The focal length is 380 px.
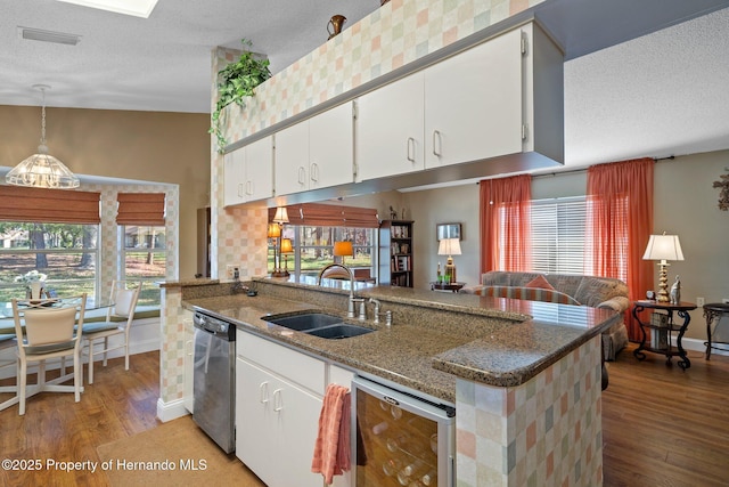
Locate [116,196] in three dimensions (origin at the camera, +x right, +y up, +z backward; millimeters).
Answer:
(-3396, 640, -5180)

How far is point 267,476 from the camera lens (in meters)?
2.03

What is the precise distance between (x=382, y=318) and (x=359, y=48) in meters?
1.52

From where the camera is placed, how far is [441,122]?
1.65m

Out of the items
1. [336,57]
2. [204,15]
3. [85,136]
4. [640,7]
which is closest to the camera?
[640,7]

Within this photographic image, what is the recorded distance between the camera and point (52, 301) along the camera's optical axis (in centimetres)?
358

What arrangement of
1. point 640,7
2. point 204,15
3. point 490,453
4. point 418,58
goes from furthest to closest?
1. point 204,15
2. point 418,58
3. point 640,7
4. point 490,453

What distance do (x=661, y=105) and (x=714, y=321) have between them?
3179 mm

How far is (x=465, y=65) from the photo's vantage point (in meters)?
1.57

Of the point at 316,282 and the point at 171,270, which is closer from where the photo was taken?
the point at 316,282

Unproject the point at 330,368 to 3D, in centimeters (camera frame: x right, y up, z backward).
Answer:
(-15, -54, -164)

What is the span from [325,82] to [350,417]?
1787 millimetres

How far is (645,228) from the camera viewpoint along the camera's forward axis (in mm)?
5238

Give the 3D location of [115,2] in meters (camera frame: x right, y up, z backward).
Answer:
(-1.65, 1.59, -2.50)

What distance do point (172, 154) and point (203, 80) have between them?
1.54 metres

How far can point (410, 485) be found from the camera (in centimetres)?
126

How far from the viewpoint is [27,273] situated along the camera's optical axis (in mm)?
4672

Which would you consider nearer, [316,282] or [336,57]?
[336,57]

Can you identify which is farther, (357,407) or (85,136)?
(85,136)

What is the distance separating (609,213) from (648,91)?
2.74 meters

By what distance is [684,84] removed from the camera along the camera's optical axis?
3016 mm

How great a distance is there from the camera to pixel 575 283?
17.6 feet

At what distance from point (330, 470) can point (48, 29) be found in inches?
132
